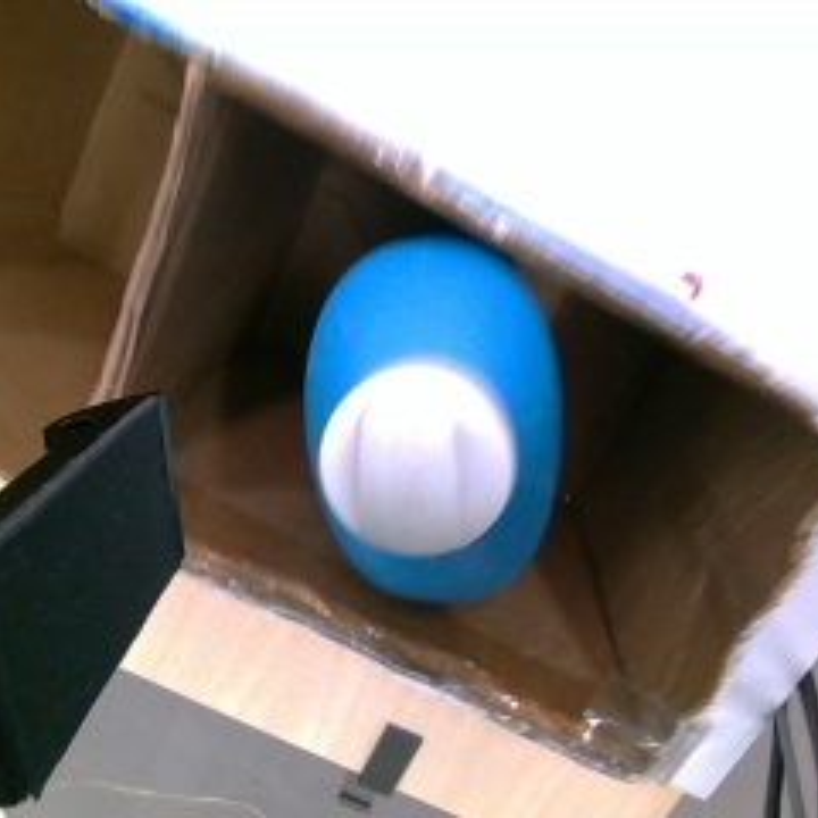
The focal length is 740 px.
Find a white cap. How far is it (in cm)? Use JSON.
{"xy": [414, 451], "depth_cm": 12.1}
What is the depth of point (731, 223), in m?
0.287
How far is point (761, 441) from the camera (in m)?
0.192
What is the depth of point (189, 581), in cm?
34.6
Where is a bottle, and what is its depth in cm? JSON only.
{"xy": [414, 523], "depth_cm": 12.6}
